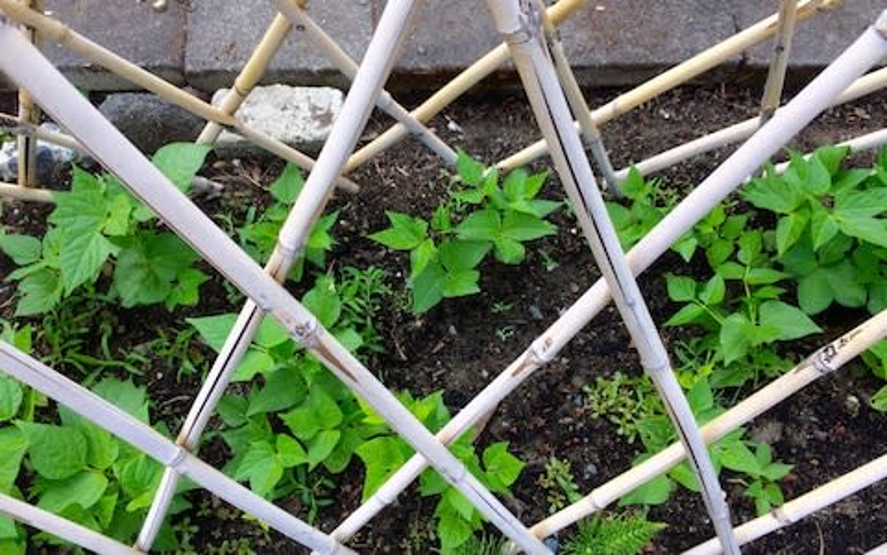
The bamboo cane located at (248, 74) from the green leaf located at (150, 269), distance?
approximately 0.8 ft
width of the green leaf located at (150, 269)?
approximately 0.2 ft
